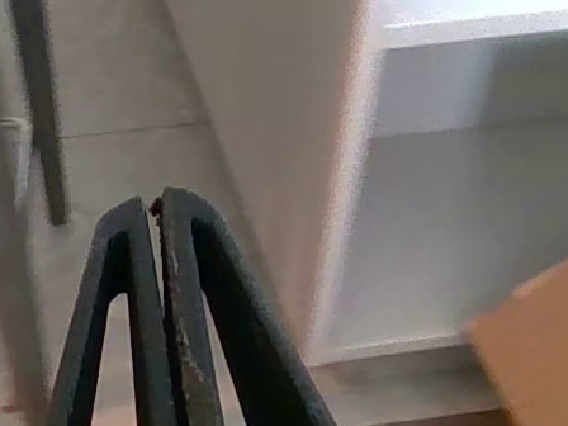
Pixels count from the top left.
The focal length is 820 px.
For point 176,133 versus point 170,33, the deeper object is point 170,33.
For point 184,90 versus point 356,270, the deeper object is point 184,90.
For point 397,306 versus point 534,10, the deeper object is point 397,306.
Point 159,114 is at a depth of 4.3 feet.
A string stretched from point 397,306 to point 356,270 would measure 0.2 feet.
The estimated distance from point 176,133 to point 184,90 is 0.4 feet.
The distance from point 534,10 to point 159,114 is 2.6 feet.
